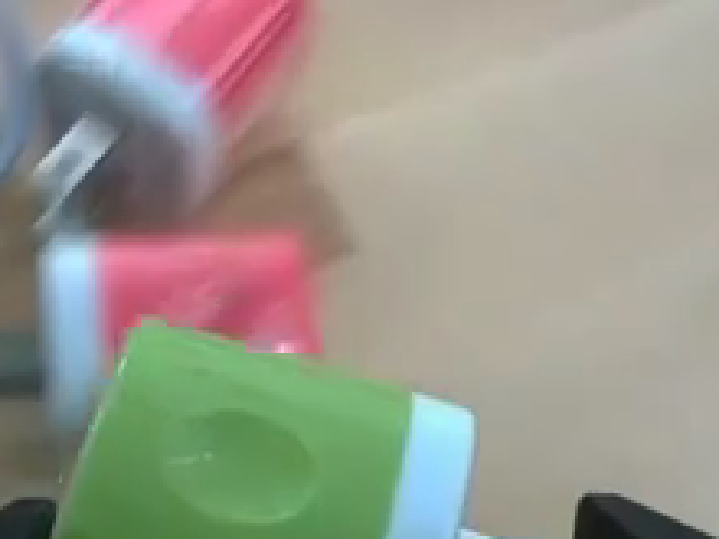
[request] How far is it from the spot at pixel column 80, row 93 over to the spot at pixel column 410, row 187, in cm? Just the number.
[reply] 6.0
[request] Which of these is closer to the viewer: the spot at pixel column 410, row 187 or the spot at pixel column 223, row 393?
[reply] spot at pixel column 223, row 393
[request] Need depth of the spot at pixel column 230, row 475 from the camera. Measure in cm. Just the number.
[reply] 9.1
